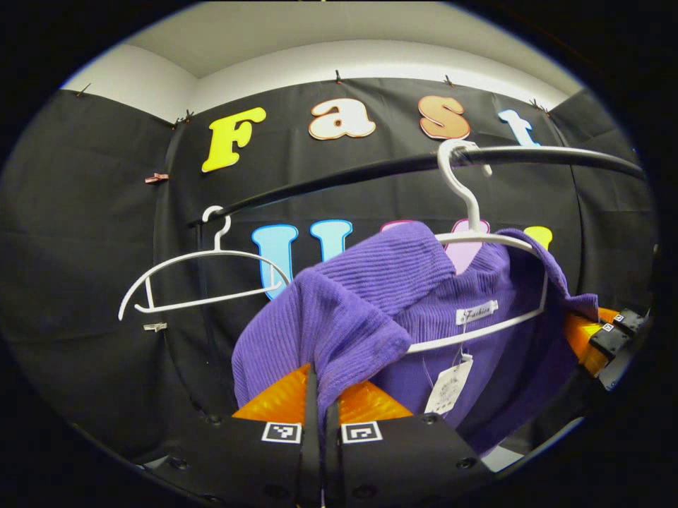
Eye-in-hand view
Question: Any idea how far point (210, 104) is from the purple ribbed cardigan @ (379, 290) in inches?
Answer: 49.5 inches.

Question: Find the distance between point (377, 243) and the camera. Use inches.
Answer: 6.2 inches.

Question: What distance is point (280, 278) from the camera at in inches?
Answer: 27.4 inches.

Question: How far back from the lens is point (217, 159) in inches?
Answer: 28.2 inches.

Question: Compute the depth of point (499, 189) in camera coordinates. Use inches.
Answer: 22.0 inches.

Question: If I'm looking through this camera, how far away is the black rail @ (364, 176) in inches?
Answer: 7.5 inches.

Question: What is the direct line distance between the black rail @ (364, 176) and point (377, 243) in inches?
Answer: 3.0 inches.

